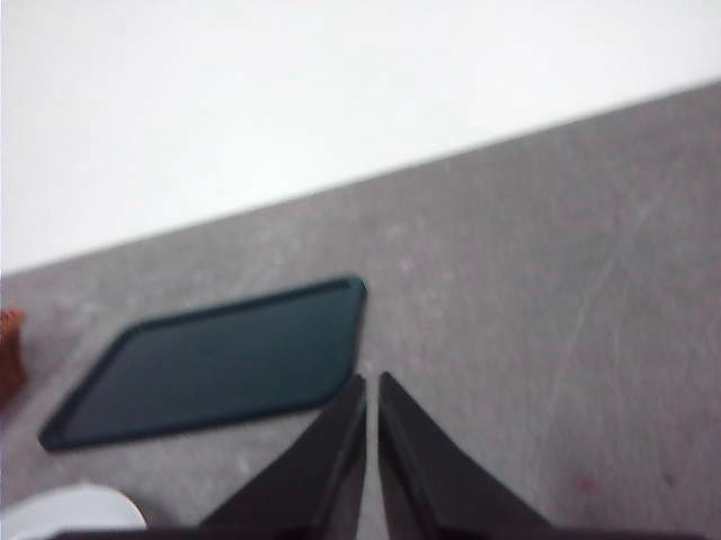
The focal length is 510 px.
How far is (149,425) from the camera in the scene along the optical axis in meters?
0.376

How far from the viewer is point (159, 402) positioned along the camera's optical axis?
1.337 feet

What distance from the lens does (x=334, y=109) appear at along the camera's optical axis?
0.683 meters

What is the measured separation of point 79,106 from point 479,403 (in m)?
0.686

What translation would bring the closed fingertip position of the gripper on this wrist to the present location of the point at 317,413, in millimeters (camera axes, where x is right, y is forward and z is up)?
(-37, 222, -69)

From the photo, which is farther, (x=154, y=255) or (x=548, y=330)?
(x=154, y=255)

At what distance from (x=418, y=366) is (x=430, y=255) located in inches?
5.97

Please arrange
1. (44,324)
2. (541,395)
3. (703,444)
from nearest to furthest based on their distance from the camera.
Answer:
1. (703,444)
2. (541,395)
3. (44,324)

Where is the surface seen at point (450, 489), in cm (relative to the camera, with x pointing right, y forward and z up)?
(1.2, 7.4, -3.2)

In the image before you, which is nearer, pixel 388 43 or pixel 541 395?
pixel 541 395

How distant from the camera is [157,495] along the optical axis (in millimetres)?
326

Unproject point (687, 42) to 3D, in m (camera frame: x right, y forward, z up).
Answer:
(0.384, 0.614, 0.274)

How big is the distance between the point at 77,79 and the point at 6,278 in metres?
0.376

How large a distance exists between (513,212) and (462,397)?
248mm

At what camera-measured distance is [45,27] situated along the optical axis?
2.157ft

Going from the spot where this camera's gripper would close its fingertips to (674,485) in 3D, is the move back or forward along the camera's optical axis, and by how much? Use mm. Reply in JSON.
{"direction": "forward", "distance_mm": 109}

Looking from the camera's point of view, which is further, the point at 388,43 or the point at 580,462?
the point at 388,43

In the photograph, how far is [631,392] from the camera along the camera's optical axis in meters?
0.283

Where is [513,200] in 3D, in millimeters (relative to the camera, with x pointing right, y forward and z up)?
(148, 526, 70)

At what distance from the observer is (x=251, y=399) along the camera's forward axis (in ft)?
1.219

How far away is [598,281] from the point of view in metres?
0.372

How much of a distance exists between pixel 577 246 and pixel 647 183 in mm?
117

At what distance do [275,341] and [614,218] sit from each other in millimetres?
309

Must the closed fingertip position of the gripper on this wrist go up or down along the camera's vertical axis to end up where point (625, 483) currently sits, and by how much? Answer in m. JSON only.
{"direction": "down", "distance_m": 0.072}

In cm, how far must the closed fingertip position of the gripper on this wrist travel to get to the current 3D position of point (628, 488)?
18.1

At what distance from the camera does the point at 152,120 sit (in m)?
0.709

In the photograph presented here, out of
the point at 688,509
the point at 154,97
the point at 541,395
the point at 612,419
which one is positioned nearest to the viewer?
the point at 688,509
